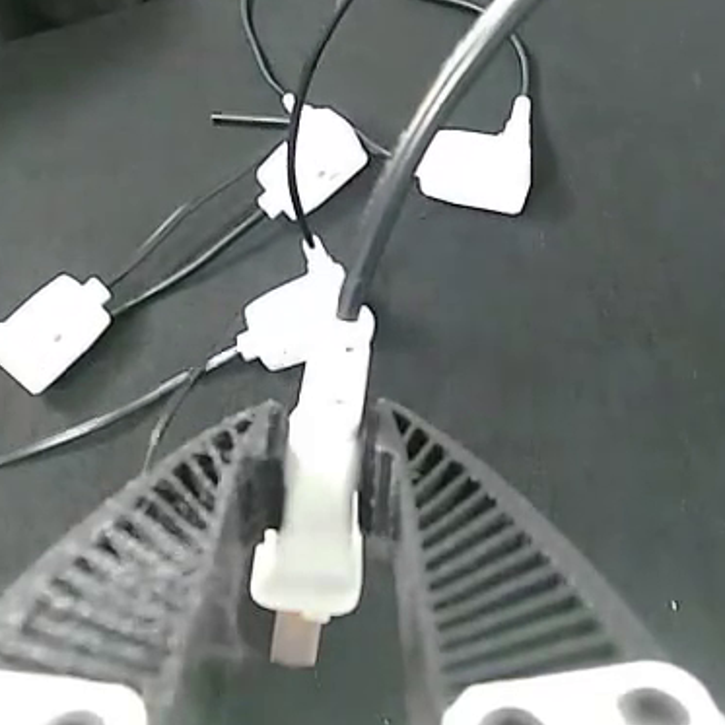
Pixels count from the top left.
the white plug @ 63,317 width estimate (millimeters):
37
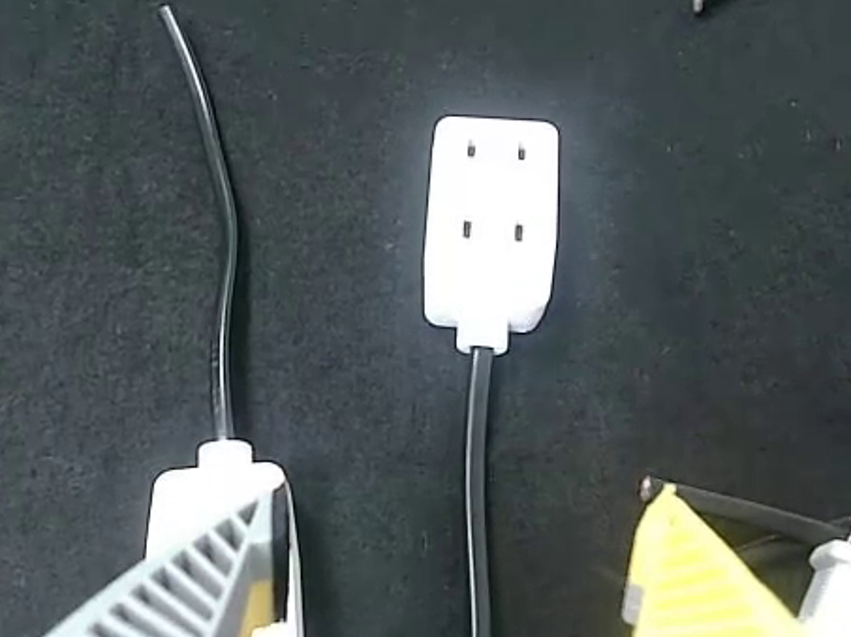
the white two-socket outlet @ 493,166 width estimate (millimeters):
29
